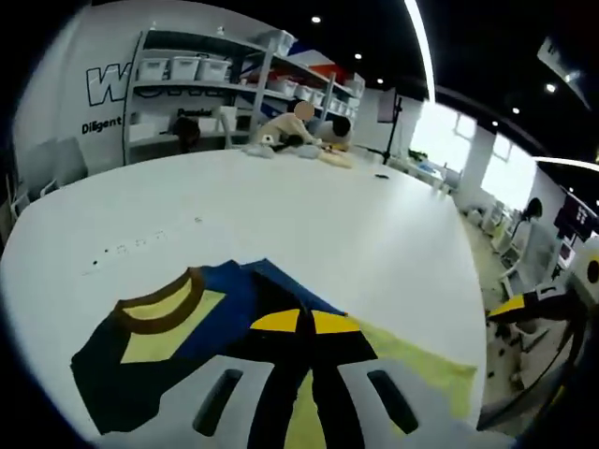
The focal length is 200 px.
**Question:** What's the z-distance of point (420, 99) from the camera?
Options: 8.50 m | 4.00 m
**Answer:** 4.00 m

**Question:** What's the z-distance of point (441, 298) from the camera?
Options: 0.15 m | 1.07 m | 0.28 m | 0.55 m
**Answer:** 0.28 m

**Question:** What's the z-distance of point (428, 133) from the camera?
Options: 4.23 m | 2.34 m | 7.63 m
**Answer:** 4.23 m

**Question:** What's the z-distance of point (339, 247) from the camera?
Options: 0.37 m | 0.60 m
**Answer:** 0.37 m

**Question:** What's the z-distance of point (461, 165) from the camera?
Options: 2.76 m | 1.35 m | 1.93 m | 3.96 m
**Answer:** 3.96 m

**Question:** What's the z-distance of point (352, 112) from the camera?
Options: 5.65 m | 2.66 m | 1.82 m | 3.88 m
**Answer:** 3.88 m

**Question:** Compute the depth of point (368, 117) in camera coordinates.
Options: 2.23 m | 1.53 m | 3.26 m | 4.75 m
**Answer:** 4.75 m

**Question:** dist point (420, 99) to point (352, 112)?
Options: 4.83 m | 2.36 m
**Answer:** 2.36 m

